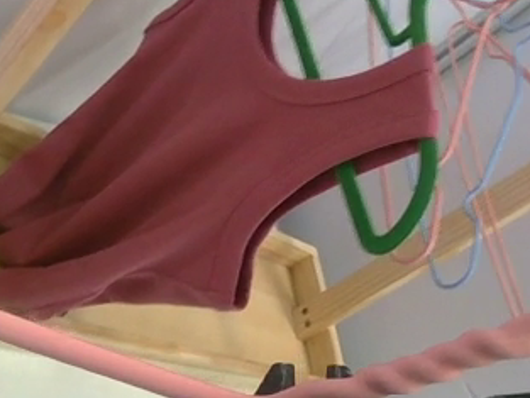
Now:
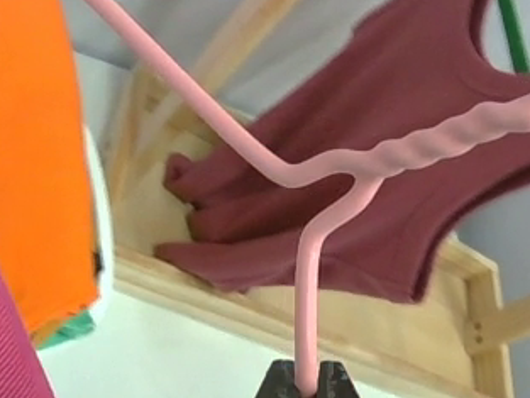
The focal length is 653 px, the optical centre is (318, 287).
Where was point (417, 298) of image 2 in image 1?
[240, 304]
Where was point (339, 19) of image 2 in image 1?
[131, 20]
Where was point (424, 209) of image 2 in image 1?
[236, 217]
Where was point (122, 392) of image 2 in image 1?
out of view
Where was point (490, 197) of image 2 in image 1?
[297, 201]
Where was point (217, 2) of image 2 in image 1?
out of view
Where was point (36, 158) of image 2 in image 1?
out of view
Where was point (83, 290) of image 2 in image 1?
out of view
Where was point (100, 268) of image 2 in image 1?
out of view
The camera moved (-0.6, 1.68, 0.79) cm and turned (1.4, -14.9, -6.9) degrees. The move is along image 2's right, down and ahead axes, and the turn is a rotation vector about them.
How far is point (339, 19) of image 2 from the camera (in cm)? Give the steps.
Match in image 1: (131, 20)
Lens distortion: small
Without the rotation = (131, 20) rotated by (-1.4, 14.9, 6.9) degrees = (337, 37)
Shift in y = 37 - 19 = 18 px
Pixels from centre = 37 - 287 = -250 px
Depth = (focal length * move down - pixels from centre * move ahead) / shift = (653 * 1.68 - (-250) * 0.79) / 18 = (1097.04 - (-197.5)) / 18 = 1294.54 / 18 = 71.9 cm
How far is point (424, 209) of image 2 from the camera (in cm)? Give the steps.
Match in image 1: (236, 217)
Lens distortion: small
Without the rotation = (236, 217) rotated by (-1.4, 14.9, 6.9) degrees = (414, 234)
Shift in y = 234 - 209 = 25 px
Pixels from centre = 234 - 287 = -53 px
Depth = (focal length * move down - pixels from centre * move ahead) / shift = (653 * 1.68 - (-53) * 0.79) / 25 = (1097.04 - (-41.87)) / 25 = 1138.91 / 25 = 45.6 cm
